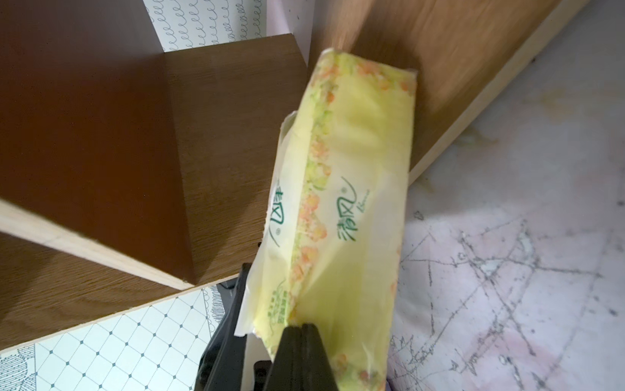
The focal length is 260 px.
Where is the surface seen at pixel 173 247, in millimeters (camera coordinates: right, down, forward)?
(-95, 33, 167)

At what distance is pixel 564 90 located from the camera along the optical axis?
0.09 meters

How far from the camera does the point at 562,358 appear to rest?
111mm

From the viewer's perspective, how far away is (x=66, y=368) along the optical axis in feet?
1.62

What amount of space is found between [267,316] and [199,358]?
57.5 centimetres

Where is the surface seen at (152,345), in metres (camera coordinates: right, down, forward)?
(-0.349, 0.304, 0.533)

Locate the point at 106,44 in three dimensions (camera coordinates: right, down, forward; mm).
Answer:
(-116, -79, 135)

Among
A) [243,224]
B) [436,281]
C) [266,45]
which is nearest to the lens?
[436,281]

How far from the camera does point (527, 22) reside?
0.08 metres

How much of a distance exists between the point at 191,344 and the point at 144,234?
0.54m

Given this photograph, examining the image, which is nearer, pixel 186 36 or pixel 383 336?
pixel 383 336

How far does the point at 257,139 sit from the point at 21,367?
686 millimetres

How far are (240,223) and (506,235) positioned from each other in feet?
0.61

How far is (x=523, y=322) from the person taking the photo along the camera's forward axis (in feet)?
0.40

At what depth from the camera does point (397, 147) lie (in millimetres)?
107

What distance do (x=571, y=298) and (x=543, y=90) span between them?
73mm

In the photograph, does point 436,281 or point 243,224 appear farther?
point 243,224

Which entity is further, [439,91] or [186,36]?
[186,36]

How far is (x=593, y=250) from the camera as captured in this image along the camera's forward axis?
92 millimetres

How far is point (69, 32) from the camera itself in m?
0.10

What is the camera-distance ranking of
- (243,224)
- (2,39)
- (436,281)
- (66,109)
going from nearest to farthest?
(2,39)
(66,109)
(436,281)
(243,224)

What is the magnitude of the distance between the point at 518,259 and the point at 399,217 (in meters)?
0.06

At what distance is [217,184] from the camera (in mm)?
236
